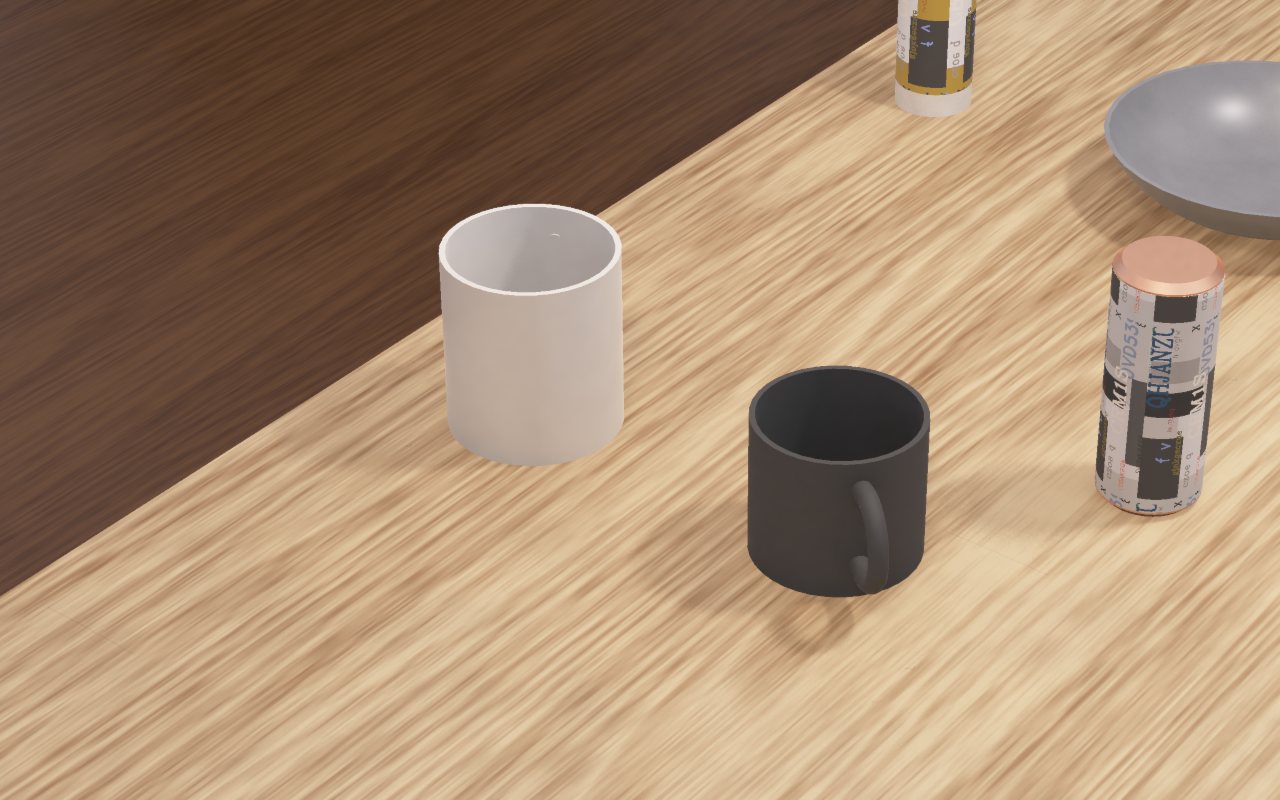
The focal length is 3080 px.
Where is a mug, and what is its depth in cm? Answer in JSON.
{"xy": [837, 502], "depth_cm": 143.9}
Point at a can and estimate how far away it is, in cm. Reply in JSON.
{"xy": [1158, 375], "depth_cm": 147.3}
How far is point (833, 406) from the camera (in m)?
1.509
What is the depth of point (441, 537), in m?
1.514
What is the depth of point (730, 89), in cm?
369.6
